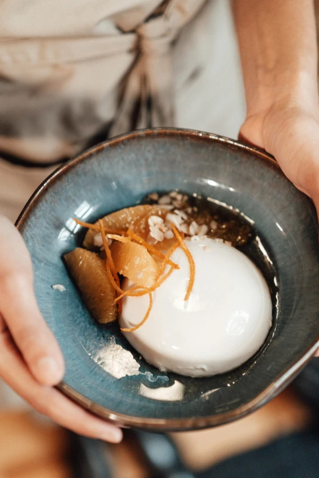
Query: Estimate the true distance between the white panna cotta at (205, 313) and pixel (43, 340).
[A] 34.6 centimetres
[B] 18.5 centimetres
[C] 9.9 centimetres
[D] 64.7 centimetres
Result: C
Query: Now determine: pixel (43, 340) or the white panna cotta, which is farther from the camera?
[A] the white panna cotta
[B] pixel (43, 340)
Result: A
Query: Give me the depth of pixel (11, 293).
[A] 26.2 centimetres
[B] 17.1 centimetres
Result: A
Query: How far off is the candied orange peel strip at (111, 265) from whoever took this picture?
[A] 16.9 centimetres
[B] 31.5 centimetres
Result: B
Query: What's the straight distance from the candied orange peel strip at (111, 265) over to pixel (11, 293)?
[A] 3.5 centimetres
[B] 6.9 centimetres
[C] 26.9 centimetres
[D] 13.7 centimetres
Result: B
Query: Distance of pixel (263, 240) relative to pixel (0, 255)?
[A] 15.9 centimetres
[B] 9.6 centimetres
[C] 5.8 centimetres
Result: A
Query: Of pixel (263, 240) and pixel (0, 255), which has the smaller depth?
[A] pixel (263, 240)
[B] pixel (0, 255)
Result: B
